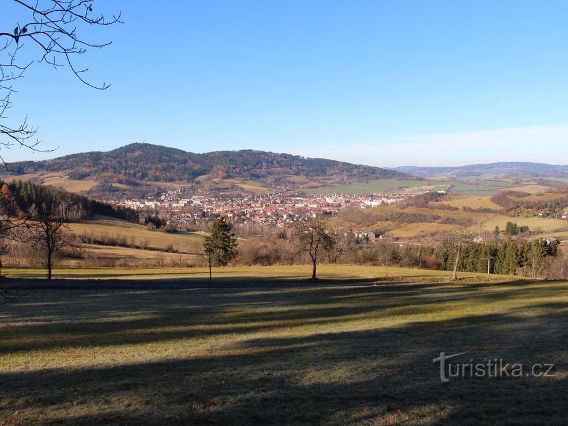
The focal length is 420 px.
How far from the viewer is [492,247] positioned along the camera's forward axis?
2535 inches

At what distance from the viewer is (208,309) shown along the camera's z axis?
64.9ft

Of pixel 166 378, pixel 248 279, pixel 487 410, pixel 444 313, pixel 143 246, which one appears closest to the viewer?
pixel 487 410

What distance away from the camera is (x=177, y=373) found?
28.7 ft

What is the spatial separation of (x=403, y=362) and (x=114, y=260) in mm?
53282

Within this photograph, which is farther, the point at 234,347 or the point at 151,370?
the point at 234,347

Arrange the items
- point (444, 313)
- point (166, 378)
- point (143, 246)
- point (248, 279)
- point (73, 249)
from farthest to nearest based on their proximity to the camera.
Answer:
point (143, 246)
point (73, 249)
point (248, 279)
point (444, 313)
point (166, 378)

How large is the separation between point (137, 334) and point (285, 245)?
5155 centimetres

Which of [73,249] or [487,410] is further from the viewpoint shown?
[73,249]

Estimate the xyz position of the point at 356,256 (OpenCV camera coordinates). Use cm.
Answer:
(1110, 661, 6488)

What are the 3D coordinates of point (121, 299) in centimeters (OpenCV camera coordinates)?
(-887, 472, 2340)

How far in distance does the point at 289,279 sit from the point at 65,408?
101ft

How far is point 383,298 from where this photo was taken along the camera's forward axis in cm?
2383

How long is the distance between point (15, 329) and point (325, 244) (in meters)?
28.3

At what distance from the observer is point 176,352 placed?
10.8m

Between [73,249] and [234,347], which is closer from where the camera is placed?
[234,347]

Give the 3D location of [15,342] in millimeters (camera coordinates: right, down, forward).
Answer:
(-7760, 3733, 12399)

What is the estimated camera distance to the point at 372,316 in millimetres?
17236

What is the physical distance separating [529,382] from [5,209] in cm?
846

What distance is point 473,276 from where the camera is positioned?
130ft

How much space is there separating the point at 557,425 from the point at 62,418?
700 cm

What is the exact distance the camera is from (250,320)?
54.3 feet

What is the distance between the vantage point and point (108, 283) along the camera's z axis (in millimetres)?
32183
